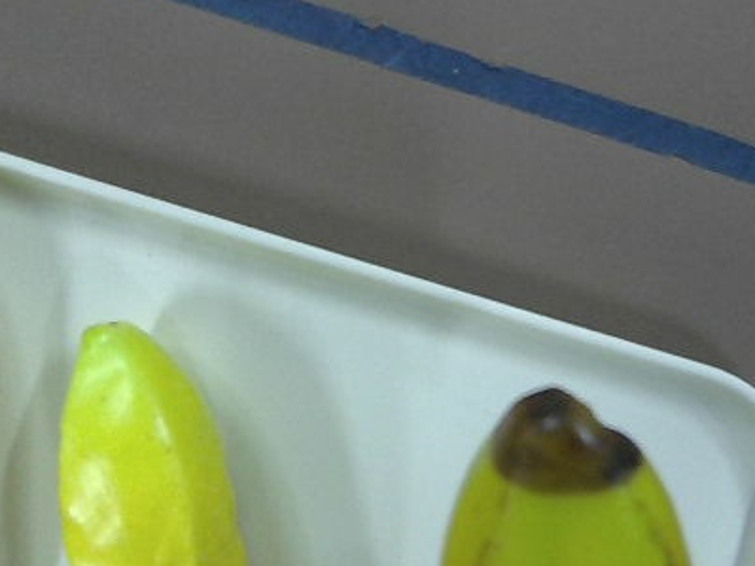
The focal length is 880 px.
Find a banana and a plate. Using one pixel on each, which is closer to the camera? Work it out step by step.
Banana: pixel (562, 530), depth ≈ 14.5 cm
Plate: pixel (356, 379), depth ≈ 21.7 cm
Depths: 14.5 < 21.7
Closer to the camera: banana
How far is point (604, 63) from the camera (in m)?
0.226
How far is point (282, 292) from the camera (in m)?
0.217
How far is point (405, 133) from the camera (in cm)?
22.3
